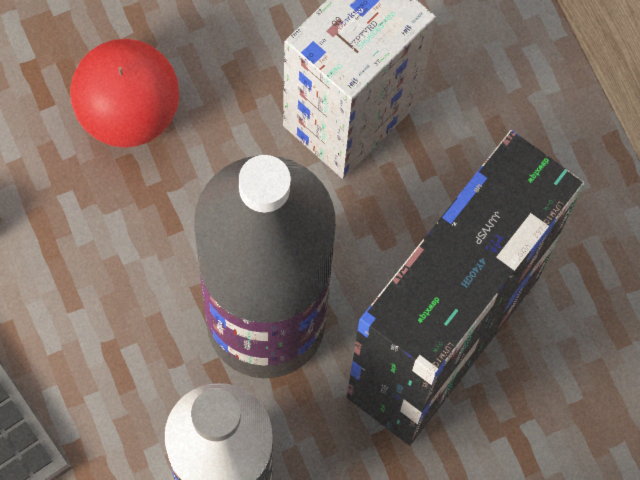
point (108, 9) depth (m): 1.46
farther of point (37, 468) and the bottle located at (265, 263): point (37, 468)
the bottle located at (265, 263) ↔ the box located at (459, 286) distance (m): 0.13
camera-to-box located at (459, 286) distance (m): 1.17
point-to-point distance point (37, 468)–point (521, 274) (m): 0.37
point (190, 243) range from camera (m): 1.40
